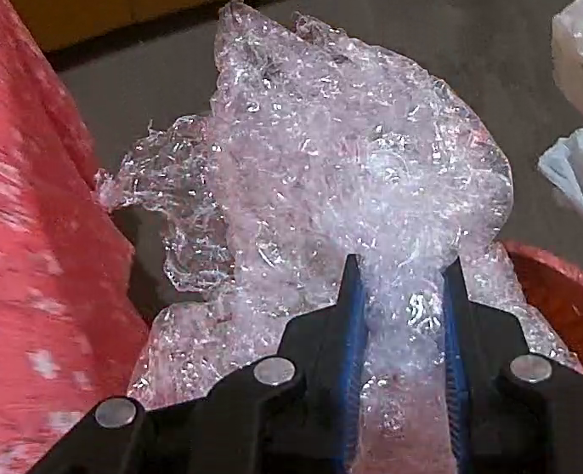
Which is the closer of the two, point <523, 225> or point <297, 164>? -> point <297, 164>
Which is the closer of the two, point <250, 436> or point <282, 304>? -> point <250, 436>
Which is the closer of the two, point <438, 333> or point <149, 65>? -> point <438, 333>
